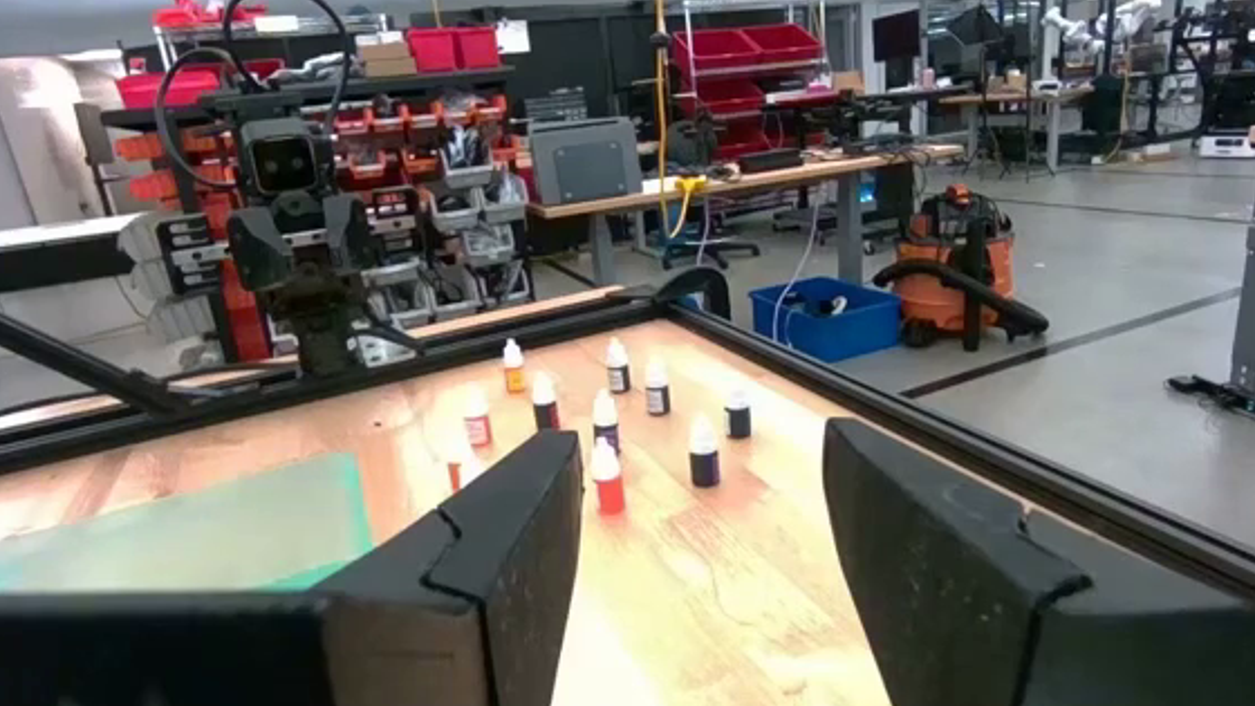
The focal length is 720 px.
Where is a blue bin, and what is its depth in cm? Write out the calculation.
Position in the image: (852, 332)
Edge pixels: (754, 320), (899, 320)
Apparent size = 899 − 754 = 145 px
Actual size ≈ 57.9 cm
Depth = focal length × actual size ÷ apparent size = 720 × 57.9 ÷ 145 = 287.5 cm
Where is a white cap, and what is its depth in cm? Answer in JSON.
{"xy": [603, 467], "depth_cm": 45.0}
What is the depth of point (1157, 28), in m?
5.04
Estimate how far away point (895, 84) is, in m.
4.64
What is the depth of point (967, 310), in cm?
278.1
